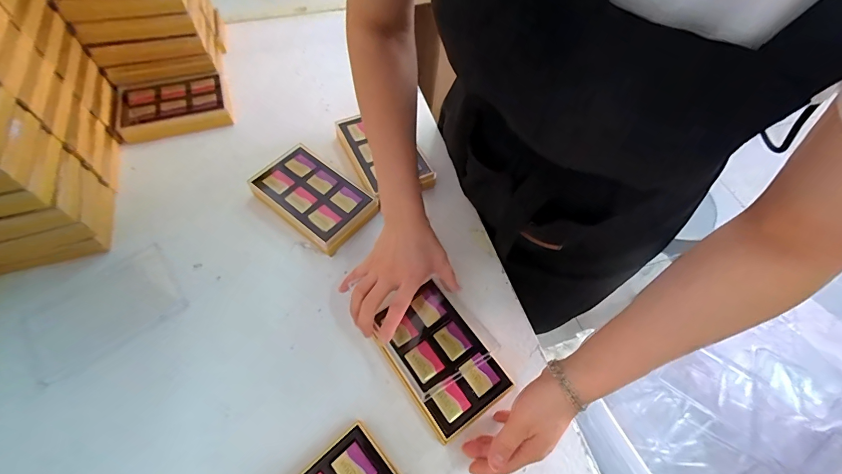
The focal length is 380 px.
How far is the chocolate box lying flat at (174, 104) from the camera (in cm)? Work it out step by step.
Edge pixels: (115, 119), (229, 99)
Real size: about 19.5 cm
Size in pixels = sqrt((229 - 115)^2 + (119 - 99)^2) = 116 px
Depth = focal length * real size / size in pixels = 380 * 19.5 / 116 = 63.9 cm
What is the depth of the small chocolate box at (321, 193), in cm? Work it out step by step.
Edge pixels: (273, 161), (356, 231)
Real size: about 16.4 cm
Size in pixels = sqrt((356 - 273)^2 + (231 - 161)^2) = 109 px
Depth = focal length * real size / size in pixels = 380 * 16.4 / 109 = 57.2 cm
